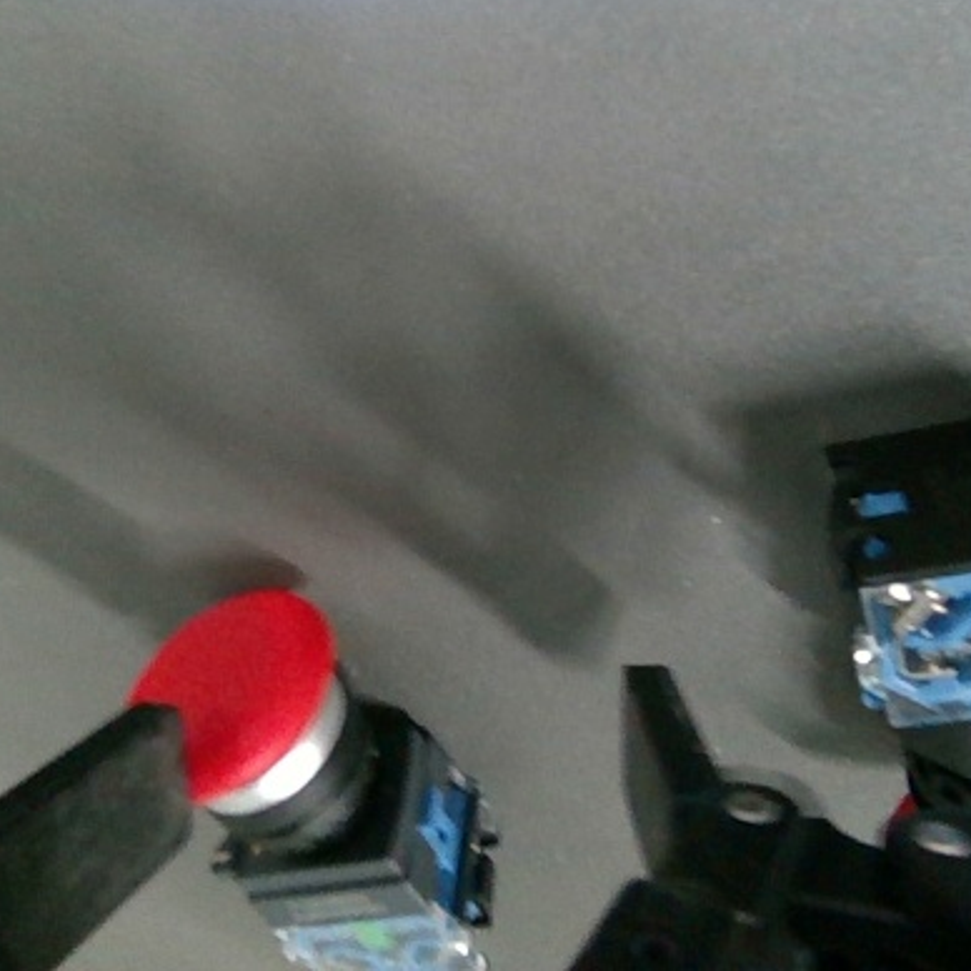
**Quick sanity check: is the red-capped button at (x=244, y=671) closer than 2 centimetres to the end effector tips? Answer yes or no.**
No

